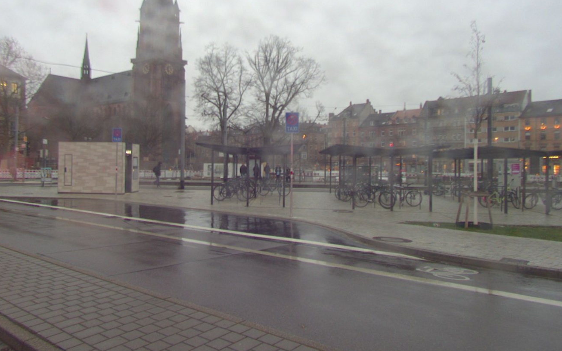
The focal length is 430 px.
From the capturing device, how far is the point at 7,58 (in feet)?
203

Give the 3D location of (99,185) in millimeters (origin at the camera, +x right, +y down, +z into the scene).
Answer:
(-9850, 541, 22451)

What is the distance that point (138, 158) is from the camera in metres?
25.1

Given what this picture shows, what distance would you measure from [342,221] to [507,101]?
18.4ft

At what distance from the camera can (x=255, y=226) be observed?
2210 centimetres

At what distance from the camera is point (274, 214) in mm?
14558

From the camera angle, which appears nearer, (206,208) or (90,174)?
(206,208)

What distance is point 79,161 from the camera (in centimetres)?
2245

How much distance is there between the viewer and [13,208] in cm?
1497

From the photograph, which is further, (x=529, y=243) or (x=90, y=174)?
(x=90, y=174)

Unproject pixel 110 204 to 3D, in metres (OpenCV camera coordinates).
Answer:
(-9.28, 1.54, 22.60)

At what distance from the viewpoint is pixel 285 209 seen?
17193mm

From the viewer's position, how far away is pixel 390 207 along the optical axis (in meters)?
19.2

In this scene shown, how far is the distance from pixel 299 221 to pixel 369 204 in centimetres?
682

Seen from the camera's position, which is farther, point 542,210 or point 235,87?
point 235,87

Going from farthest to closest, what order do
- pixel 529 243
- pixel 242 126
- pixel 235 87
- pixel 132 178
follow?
pixel 235 87 > pixel 242 126 > pixel 132 178 > pixel 529 243

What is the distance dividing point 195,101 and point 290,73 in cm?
1450

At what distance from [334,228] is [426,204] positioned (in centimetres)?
1162

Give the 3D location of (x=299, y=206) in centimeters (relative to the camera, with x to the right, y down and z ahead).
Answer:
(75, 127, 1849)

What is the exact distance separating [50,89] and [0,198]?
50.2 meters

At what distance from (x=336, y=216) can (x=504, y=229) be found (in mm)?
4802

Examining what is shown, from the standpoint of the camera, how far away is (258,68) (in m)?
61.0

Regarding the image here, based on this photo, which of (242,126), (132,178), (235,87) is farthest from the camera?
(235,87)
